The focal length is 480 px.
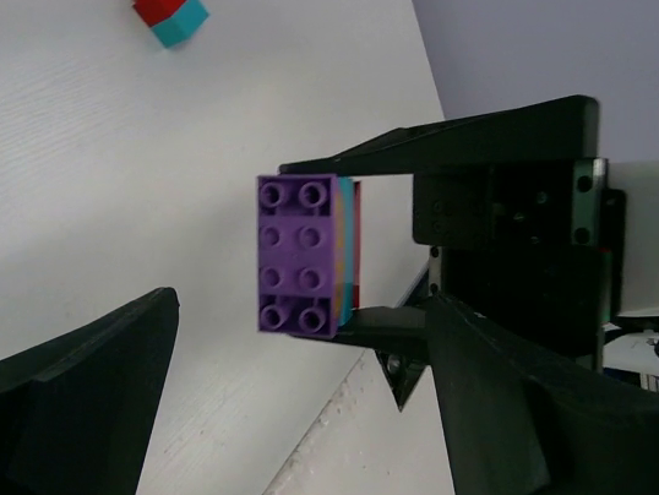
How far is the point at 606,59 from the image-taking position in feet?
2.047

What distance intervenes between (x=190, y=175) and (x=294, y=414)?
26.4cm

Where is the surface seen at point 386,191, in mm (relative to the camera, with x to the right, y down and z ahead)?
(73, -71, 616)

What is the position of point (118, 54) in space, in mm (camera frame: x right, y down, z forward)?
(-154, -141, 342)

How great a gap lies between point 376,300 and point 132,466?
49.9 centimetres

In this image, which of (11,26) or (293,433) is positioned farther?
(293,433)

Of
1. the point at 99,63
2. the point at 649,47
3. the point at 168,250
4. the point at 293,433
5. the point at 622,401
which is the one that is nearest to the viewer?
the point at 622,401

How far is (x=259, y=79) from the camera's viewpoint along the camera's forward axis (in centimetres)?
44.7

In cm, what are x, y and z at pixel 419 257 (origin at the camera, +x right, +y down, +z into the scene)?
(12.7, 1.5, 68.3)

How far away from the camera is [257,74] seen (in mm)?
445

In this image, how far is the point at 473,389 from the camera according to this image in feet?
0.338

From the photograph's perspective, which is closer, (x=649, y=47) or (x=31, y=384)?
(x=31, y=384)

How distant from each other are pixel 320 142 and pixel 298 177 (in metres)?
0.347

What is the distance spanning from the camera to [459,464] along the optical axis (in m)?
0.113

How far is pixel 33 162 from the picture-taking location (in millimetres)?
300

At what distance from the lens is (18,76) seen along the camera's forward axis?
29.2cm

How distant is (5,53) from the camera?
0.286 metres

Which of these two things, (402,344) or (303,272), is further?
(402,344)

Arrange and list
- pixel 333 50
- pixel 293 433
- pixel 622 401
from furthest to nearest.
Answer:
pixel 333 50 > pixel 293 433 > pixel 622 401

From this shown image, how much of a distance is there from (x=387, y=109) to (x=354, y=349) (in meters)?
0.305

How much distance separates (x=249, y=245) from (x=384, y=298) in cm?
23.4

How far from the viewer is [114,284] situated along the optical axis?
34.3 cm
